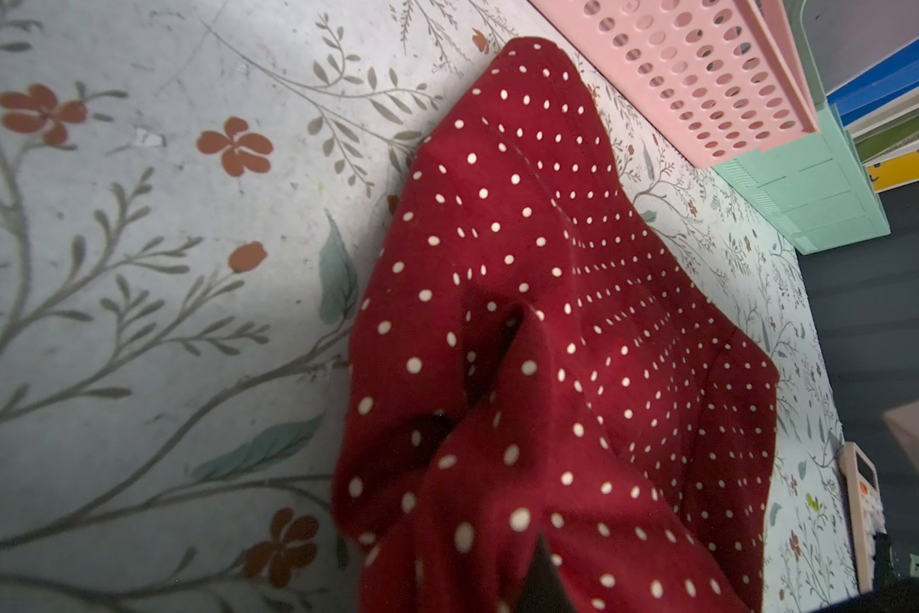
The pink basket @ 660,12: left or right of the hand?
Right
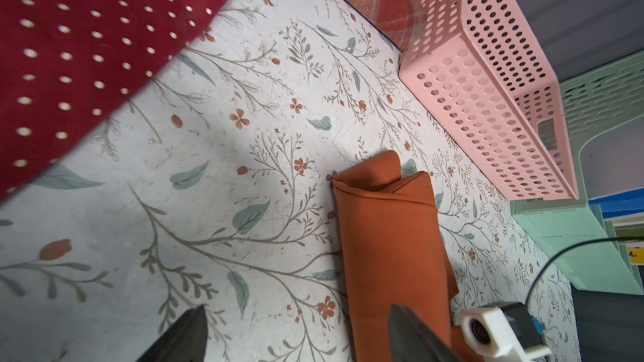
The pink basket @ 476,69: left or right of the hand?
Right
